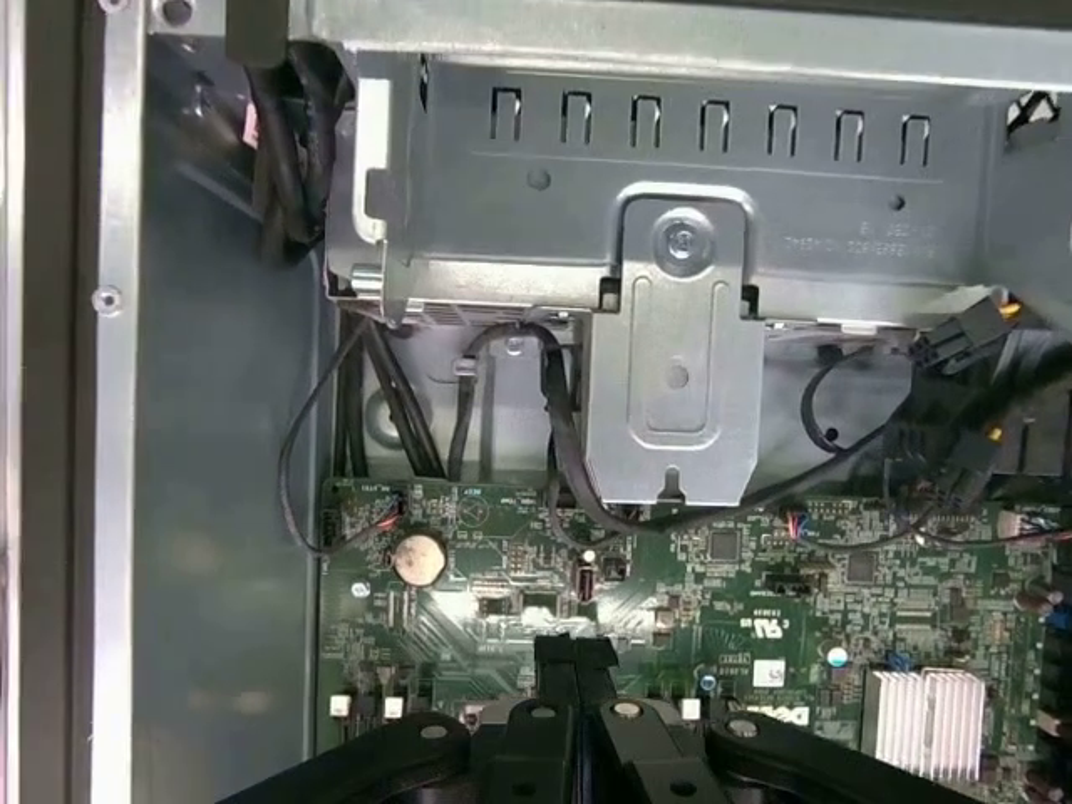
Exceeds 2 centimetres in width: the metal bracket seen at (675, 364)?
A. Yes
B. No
A. Yes
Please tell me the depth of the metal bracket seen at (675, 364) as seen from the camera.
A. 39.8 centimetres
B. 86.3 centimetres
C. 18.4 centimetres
C. 18.4 centimetres
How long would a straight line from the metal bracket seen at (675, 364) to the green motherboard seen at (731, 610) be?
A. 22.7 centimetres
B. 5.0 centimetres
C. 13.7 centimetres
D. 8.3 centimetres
C. 13.7 centimetres
